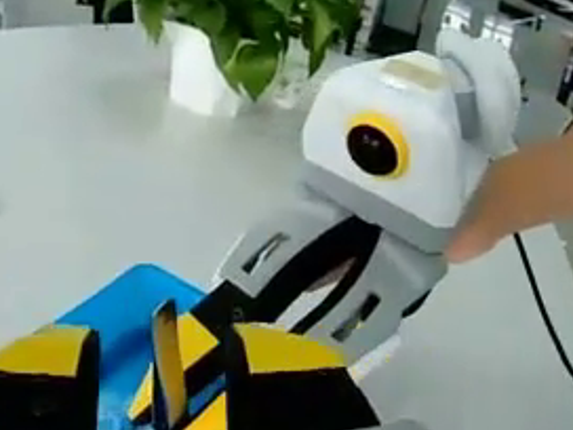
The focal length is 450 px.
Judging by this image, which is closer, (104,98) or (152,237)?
(152,237)

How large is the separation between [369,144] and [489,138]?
0.050 m

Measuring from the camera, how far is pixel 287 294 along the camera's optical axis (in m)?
0.193

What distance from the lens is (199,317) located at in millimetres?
172

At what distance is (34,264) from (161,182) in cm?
18.2

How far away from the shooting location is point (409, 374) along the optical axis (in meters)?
0.313

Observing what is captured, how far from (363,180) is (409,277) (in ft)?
0.146

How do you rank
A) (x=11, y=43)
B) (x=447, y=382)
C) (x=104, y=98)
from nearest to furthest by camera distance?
(x=447, y=382) → (x=104, y=98) → (x=11, y=43)

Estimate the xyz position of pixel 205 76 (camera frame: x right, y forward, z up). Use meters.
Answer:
(-0.116, 0.621, 0.202)

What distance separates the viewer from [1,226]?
11.70 inches

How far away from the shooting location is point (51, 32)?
863mm

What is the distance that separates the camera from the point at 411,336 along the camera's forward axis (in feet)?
1.151

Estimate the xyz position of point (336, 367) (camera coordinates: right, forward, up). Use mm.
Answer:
(13, 97, -34)

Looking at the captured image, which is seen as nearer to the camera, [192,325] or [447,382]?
[192,325]

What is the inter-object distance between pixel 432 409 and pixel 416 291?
0.165 m

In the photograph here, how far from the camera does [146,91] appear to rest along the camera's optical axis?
66.9cm

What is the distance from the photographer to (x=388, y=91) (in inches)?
6.00

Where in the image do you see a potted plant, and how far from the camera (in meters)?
[245,1], 0.515 meters
